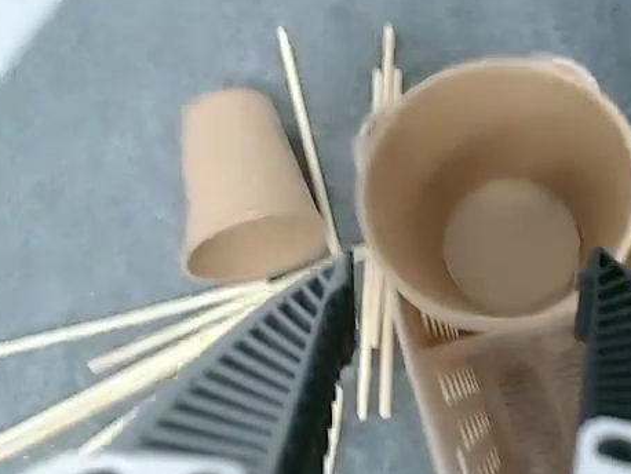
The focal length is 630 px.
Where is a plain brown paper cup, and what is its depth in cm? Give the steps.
Position in the image: (241, 189)
Opposite edges: (252, 89), (254, 278)
Size in pixels = √((254 - 252)² + (278 - 89)²) = 189 px
True size ≈ 10.0 cm
Distance = focal length × true size / size in pixels = 630 × 10.0 / 189 = 33.3 cm
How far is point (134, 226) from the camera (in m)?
0.330
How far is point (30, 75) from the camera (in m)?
0.355
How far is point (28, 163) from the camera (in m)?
0.344
